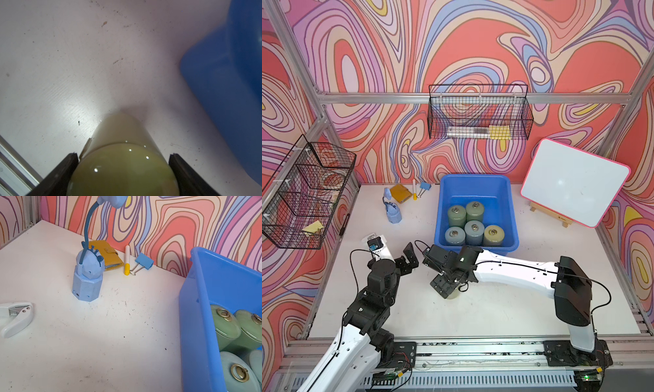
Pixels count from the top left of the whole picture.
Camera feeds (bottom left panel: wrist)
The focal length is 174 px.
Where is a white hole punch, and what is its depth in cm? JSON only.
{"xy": [22, 319], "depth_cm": 28.2}
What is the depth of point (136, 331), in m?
0.372
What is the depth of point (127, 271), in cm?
48.1
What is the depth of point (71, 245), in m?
0.492
